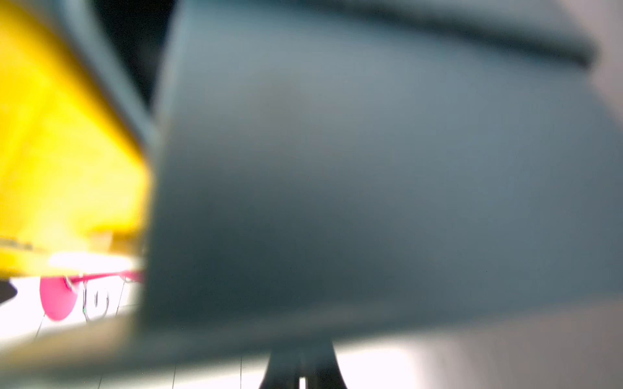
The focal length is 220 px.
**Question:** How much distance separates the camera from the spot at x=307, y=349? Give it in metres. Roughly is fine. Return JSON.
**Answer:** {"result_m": 0.07}

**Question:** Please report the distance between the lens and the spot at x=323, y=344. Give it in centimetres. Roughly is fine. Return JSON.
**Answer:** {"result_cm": 7}

